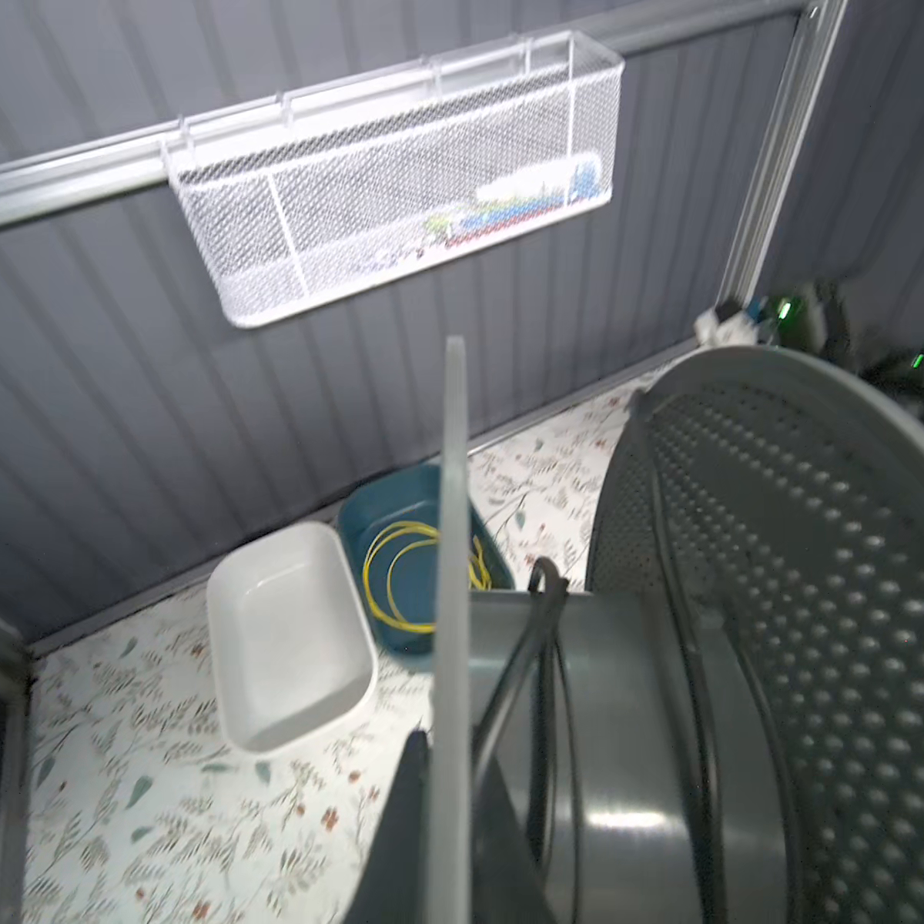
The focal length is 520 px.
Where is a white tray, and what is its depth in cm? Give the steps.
Pixel: (287, 640)
Endpoints: (252, 542), (314, 731)
Size in pixels = √((314 − 252)² + (731 − 542)²) = 199 px
Real size ≈ 22.2 cm
Distance from the camera = focal length × real size ÷ size in pixels = 520 × 22.2 ÷ 199 = 58.0 cm
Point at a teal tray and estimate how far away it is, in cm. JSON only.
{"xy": [383, 495], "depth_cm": 70.4}
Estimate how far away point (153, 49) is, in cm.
40.5
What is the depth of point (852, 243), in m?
0.712
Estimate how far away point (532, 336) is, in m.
0.771
